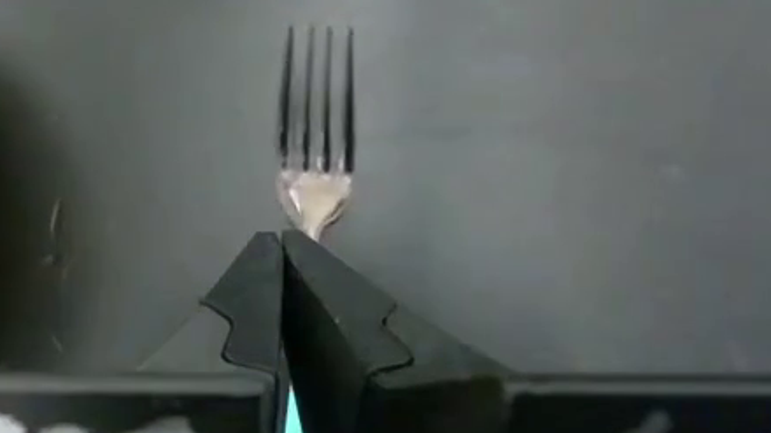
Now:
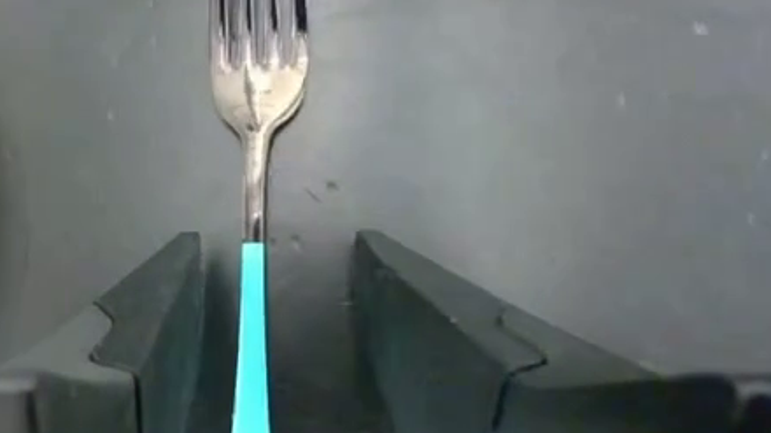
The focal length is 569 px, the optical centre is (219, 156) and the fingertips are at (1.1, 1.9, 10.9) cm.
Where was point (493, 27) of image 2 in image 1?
[502, 156]
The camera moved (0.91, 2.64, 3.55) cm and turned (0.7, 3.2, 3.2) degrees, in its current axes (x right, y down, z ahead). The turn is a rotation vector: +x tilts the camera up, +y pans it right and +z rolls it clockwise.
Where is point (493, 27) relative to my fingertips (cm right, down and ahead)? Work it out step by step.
Same point in image 1: (502, 156)
Lens distortion: small
With the camera's turn undone = (502, 156) rotated by (-0.7, -3.2, -3.2) degrees = (463, 148)
Parallax in y = 148 - 27 = 121 px
Pixels from centre = 148 - 156 = -8 px
Depth = (focal length · move down - pixels from centre · move ahead) / parallax = (569 · 2.64 - (-8) · 3.55) / 121 = (1502.16 - (-28.4)) / 121 = 1530.56 / 121 = 12.6 cm
Right of the camera = (x - centre x) · depth / focal length = (493 - 219) · 12.6 / 569 = 6.1 cm
Down from the camera = (y - centre y) · depth / focal length = (27 - 156) · 12.6 / 569 = -2.9 cm
From the fingertips = (right, down, depth) - fingertips = (6.1, -2.9, 12.6) - (1.1, 1.9, 10.9) = (5.0, -4.8, 1.7) cm
Is that point where the fingertips would close? no
